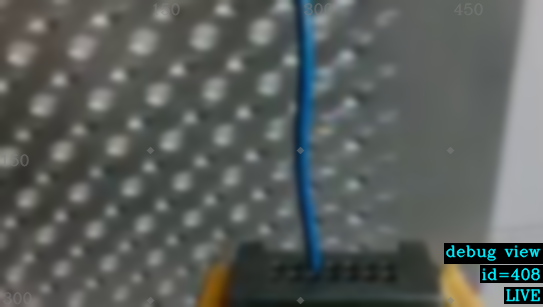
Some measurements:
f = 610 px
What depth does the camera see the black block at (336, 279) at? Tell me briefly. Looks like 0.116 m.
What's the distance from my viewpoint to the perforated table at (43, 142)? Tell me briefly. I'd say 0.233 m.
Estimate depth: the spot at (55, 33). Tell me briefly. Roughly 0.209 m.
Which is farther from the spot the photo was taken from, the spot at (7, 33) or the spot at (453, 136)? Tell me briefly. I'd go with the spot at (453, 136).
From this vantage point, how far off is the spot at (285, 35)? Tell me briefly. The camera is 0.214 m from the spot at (285, 35).
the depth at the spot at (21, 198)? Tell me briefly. Somewhere near 0.248 m.
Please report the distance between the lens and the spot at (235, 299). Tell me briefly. The camera is 0.112 m from the spot at (235, 299).
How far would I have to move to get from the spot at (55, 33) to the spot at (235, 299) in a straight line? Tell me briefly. Estimated: 0.133 m.
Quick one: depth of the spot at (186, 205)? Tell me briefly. 0.254 m, roughly.
